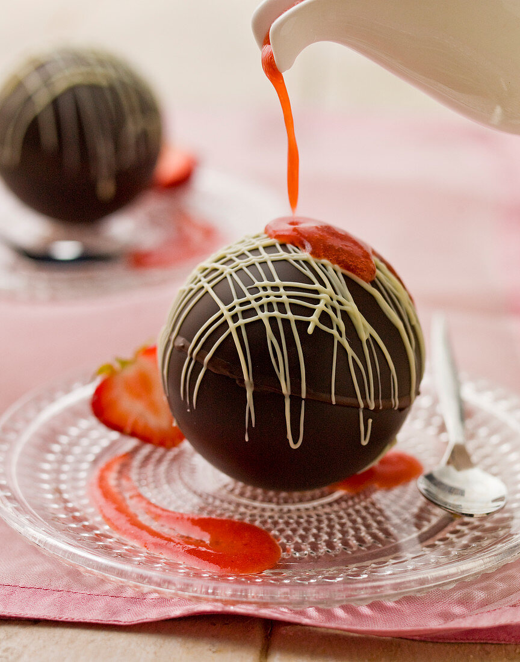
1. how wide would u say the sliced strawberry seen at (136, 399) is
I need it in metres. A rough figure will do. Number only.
0.03
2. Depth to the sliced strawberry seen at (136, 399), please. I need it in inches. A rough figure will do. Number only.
16
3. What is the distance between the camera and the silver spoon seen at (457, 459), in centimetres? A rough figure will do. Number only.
40
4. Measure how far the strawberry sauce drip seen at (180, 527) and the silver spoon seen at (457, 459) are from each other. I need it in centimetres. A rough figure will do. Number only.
9
